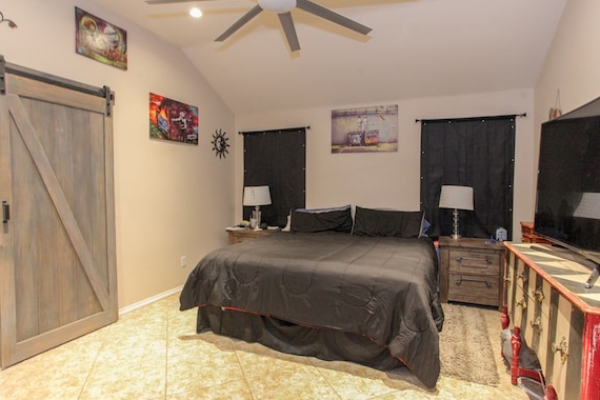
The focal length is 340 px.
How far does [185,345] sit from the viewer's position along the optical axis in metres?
2.60

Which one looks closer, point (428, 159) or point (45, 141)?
point (45, 141)

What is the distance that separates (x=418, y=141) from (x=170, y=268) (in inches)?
126

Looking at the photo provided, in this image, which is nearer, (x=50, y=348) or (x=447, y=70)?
(x=50, y=348)

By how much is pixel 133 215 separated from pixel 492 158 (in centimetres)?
378

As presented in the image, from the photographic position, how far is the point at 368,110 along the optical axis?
4.18 meters

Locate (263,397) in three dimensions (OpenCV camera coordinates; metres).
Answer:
(-0.21, 1.14, 1.97)

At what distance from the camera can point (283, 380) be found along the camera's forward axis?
2134 mm

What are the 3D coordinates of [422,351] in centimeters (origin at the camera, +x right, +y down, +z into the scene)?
(73, 89, 198)

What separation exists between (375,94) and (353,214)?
1.48 metres

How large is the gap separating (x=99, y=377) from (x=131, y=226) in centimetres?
145

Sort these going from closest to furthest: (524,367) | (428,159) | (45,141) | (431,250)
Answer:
1. (524,367)
2. (45,141)
3. (431,250)
4. (428,159)

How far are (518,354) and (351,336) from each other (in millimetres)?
1019

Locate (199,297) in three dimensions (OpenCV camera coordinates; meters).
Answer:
(-0.78, 0.76, 2.67)

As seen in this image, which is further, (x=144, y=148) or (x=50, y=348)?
(x=144, y=148)

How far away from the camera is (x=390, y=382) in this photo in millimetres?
2090

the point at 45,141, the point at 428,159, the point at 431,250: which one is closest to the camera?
the point at 45,141

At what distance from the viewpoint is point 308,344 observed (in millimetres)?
2436

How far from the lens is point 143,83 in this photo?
338cm

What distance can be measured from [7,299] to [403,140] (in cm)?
389

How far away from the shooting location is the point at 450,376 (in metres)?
2.13

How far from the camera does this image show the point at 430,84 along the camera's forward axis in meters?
3.72

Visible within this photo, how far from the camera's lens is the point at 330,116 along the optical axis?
4388 millimetres
